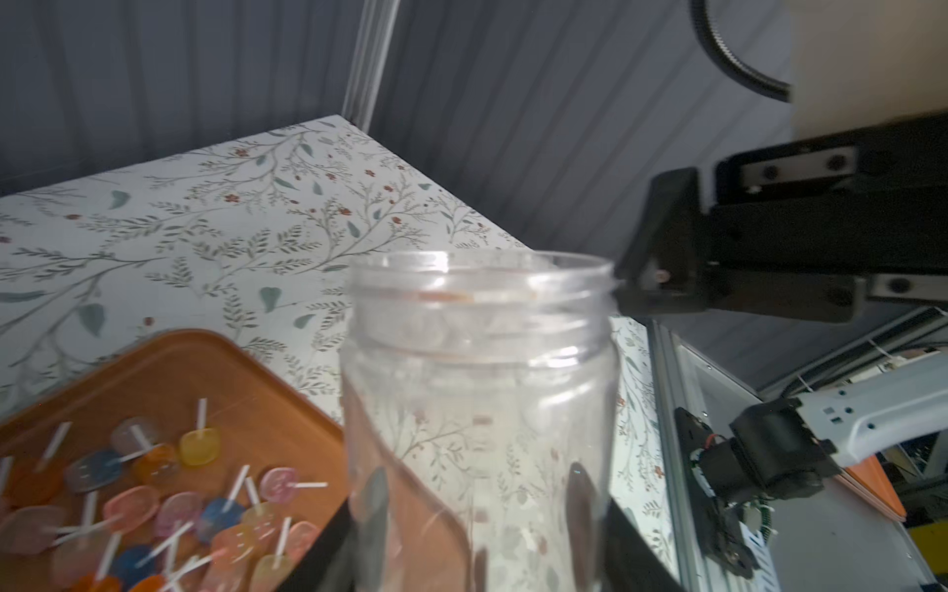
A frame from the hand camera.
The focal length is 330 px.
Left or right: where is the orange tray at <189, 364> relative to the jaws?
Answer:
It's left for the orange tray at <189, 364>.
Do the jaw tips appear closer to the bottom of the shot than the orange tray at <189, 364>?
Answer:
Yes.
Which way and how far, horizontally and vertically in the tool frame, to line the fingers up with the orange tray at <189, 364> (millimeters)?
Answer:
Move the gripper 220 millimeters to the left and 73 millimeters down.
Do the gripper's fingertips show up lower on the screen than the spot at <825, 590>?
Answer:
No.
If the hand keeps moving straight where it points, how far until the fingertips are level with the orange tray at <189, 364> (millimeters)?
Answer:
Roughly 144 millimeters ahead of the tips.
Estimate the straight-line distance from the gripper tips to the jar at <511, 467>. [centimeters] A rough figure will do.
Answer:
Looks like 6 centimeters.
